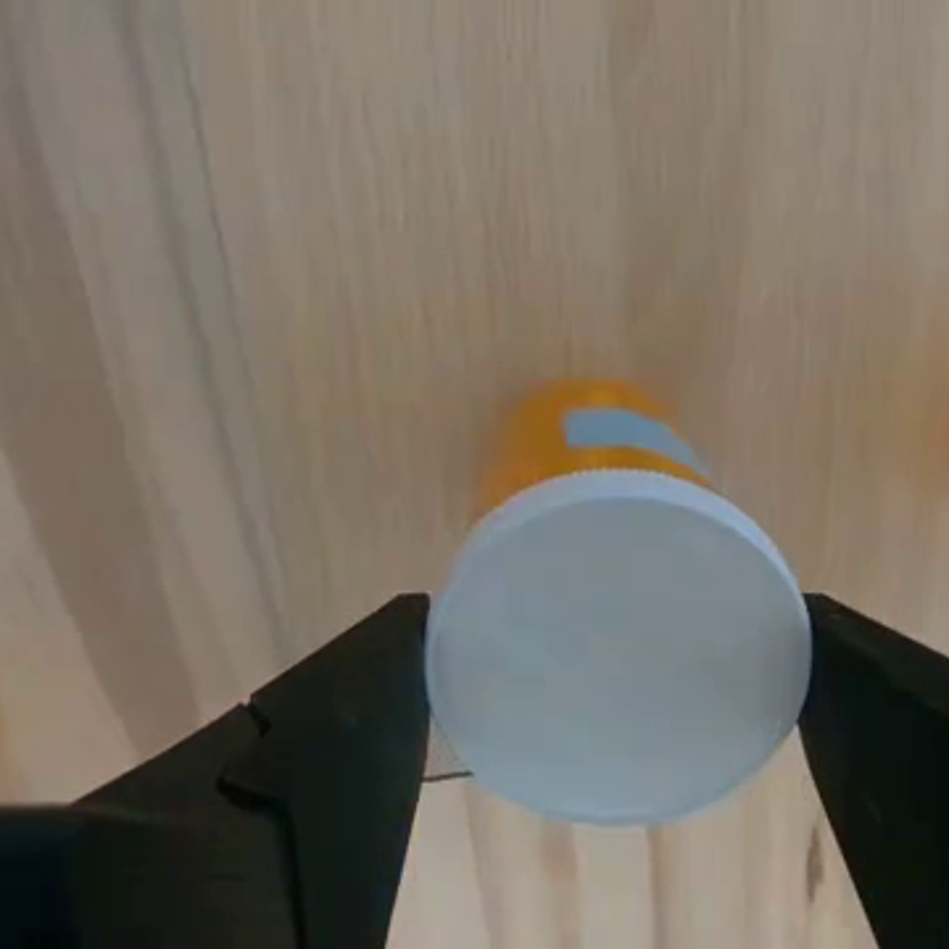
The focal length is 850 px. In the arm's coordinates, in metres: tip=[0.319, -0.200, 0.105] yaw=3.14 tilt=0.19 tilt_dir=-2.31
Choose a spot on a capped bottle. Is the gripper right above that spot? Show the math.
Capped bottle: pixel (618, 633)
Where the gripper would land: (621, 625)
Gap right in the image ≈ -0.004 m
Gap up in the image ≈ 0.005 m
Image right, in the arm's axes = (cos(yaw), sin(yaw)) = (cos(3.14), sin(3.14)) = (-1.000, 0.002)
Image up, in the arm's axes = (-sin(yaw), cos(yaw)) = (-0.002, -1.000)
Move = gap right * image right + gap up * image up = -0.004 * (-1.000, 0.002) + 0.005 * (-0.002, -1.000) = (0.004, -0.005) m
New position = tip + move = (0.319, -0.200) + (0.004, -0.005) = (0.323, -0.205) m
Length of the move = sqrt(0.004^2 + (-0.005)^2) = 0.006 m
Lined up (within 0.02 m)? 0.006 < 0.02, so yes
